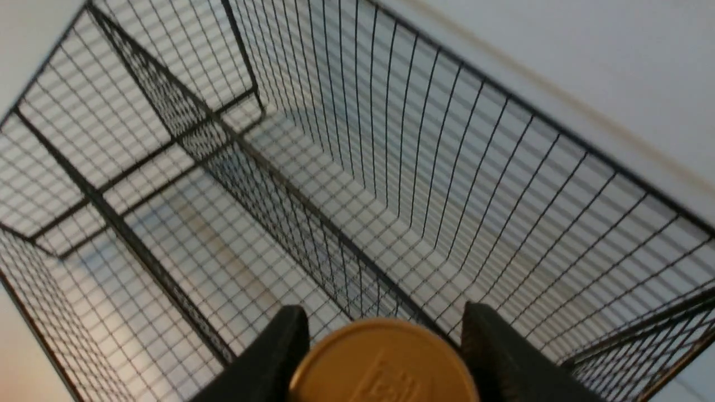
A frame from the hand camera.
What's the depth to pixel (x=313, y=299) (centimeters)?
39.7 centimeters.
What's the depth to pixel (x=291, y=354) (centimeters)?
8.7 centimeters.
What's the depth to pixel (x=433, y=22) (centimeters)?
28.8 centimeters.
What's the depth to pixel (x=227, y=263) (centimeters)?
40.9 centimeters.
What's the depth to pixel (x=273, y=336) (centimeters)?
8.8 centimeters.
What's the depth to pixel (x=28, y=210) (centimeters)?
43.7 centimeters.
